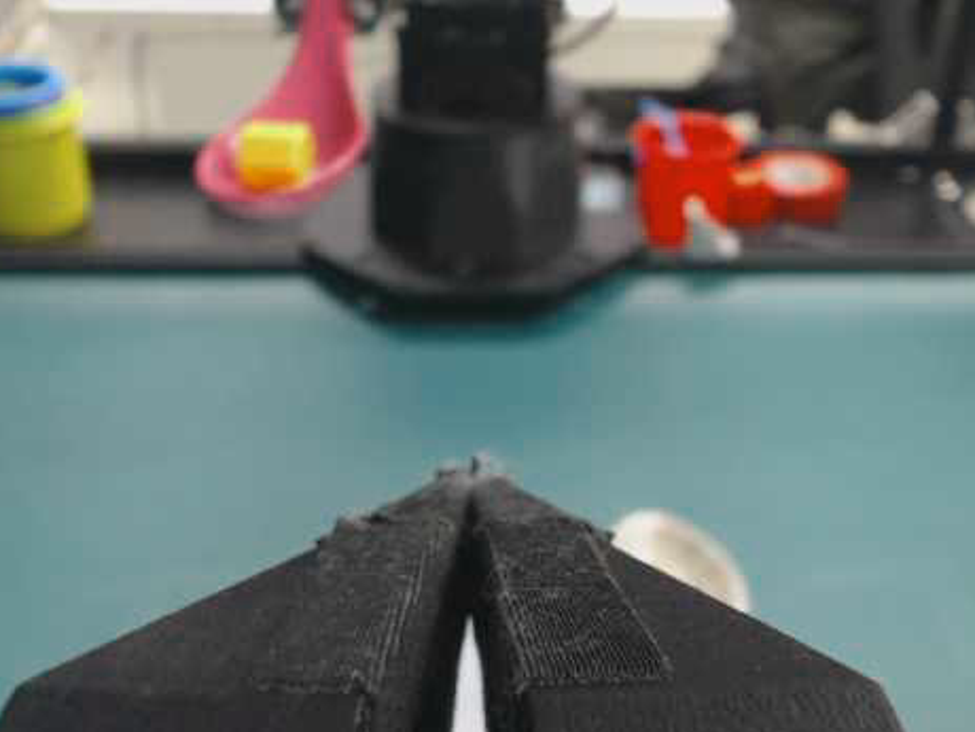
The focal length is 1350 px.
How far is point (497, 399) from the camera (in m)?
0.633
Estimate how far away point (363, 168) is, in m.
0.771
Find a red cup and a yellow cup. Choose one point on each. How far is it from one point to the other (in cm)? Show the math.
Red cup: pixel (685, 175), depth ≈ 76.1 cm
Yellow cup: pixel (20, 147), depth ≈ 70.8 cm
Gap across the image ≈ 35.8 cm
Depth gap = 76.1 − 70.8 = 5.3 cm
Total distance = √(gap across the image² + depth gap²) = √(35.8² + 5.3²) = 36.2 cm
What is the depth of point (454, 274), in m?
0.686
